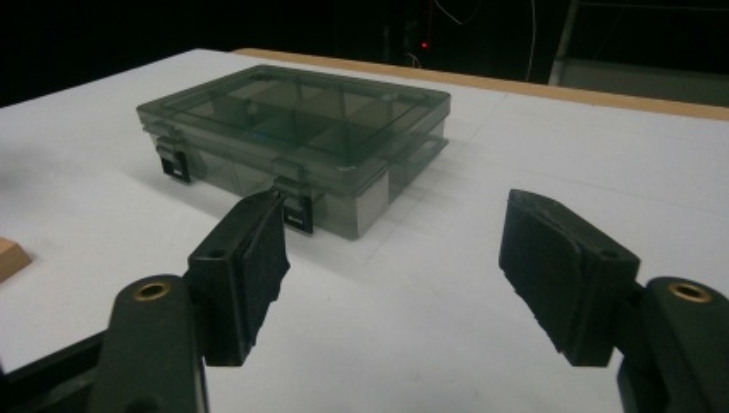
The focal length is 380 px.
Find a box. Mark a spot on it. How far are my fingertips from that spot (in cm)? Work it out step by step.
Where the fingertips would meet: pixel (393, 228), depth: about 11.2 cm
Box: pixel (327, 136), depth: about 23.9 cm
Forward = object depth - fingertip depth = 23.9 - 11.2 = 12.7 cm
Right of the fingertips: about -3.2 cm
Down from the fingertips: about -5.1 cm
Distance = sqrt(forward^2 + right^2 + down^2) = sqrt(12.7^2 + (-3.2)^2 + (-5.1)^2) = 14.1 cm
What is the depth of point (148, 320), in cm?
5.9
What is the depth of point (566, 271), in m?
0.077
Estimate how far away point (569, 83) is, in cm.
132.9
